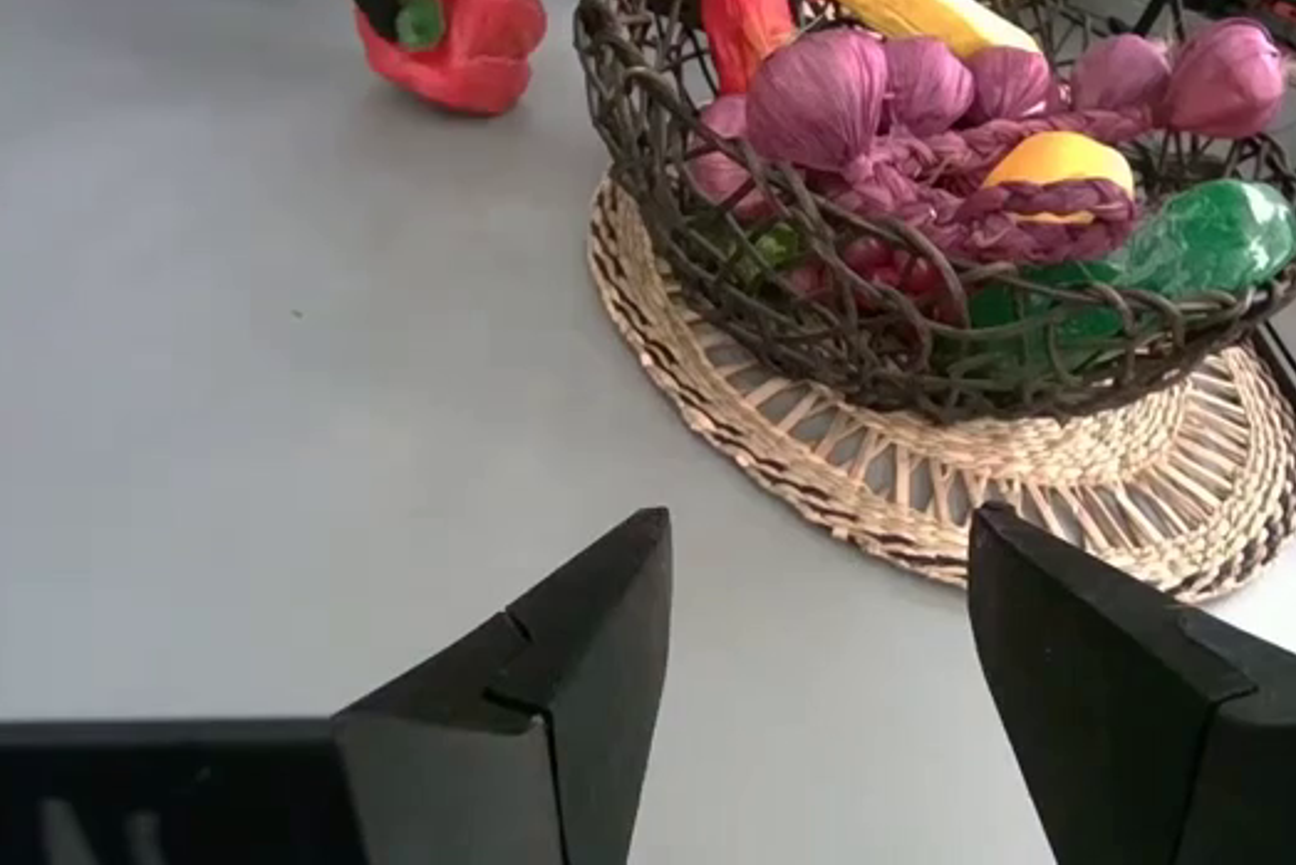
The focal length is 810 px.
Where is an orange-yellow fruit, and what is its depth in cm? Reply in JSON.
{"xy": [1054, 157], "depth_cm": 28.7}
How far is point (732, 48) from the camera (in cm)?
36.5
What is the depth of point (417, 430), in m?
0.27
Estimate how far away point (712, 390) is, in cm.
31.1
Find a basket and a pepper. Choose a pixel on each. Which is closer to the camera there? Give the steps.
Basket: pixel (895, 353), depth ≈ 26.2 cm
Pepper: pixel (472, 13), depth ≈ 36.2 cm
Depths: 26.2 < 36.2
Closer: basket
